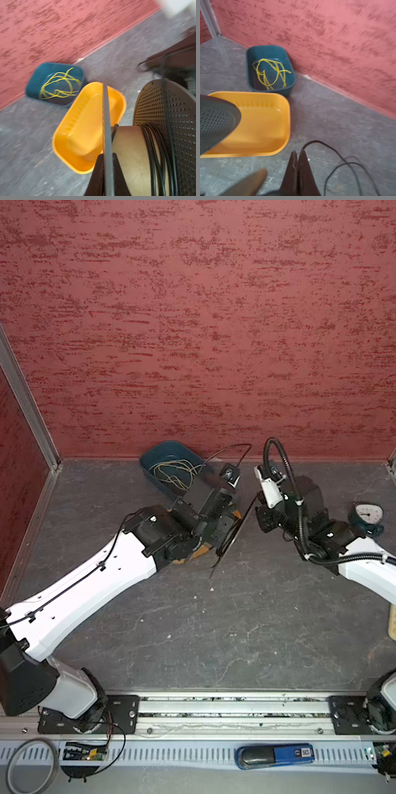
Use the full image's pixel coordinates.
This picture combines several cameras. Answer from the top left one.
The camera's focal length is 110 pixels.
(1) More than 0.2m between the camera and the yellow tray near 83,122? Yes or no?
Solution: Yes
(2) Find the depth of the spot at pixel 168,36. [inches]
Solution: 17.5
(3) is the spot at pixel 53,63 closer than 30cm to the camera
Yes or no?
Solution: No
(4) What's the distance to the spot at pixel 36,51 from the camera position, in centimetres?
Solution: 45.3
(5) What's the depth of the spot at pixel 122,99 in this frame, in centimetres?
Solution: 34.4
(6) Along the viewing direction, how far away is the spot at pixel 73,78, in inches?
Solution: 19.2
